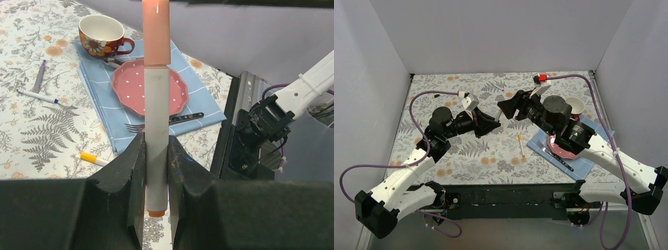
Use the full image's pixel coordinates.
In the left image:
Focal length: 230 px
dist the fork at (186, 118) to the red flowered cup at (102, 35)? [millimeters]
316 mm
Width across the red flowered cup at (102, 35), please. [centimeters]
11.2 cm
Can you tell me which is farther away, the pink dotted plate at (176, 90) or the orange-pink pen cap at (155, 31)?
the pink dotted plate
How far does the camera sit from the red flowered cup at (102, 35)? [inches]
24.1 in
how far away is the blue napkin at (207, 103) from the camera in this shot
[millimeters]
612 mm
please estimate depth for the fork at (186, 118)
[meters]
0.559 m
